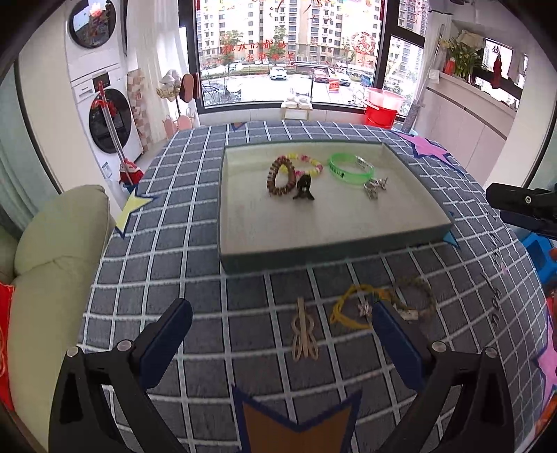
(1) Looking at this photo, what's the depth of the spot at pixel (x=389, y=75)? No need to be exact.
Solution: I'd say 146 centimeters.
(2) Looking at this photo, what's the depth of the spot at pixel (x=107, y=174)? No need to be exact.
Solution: I'd say 104 centimeters.
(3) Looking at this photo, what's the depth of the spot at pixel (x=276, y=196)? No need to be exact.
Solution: I'd say 27 centimeters.
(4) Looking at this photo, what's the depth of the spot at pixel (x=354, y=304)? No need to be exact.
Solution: I'd say 19 centimeters.
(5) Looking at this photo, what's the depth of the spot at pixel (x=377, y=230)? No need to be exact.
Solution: I'd say 24 centimeters.
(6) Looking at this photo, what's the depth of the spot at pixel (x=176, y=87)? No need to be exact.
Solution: I'd say 123 centimeters.
